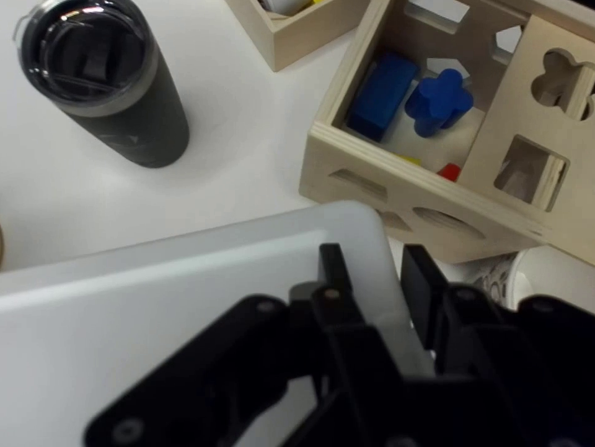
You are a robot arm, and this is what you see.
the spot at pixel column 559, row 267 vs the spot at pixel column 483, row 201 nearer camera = The spot at pixel column 483, row 201
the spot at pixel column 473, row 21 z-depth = 12 inches
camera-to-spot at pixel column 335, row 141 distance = 10 inches
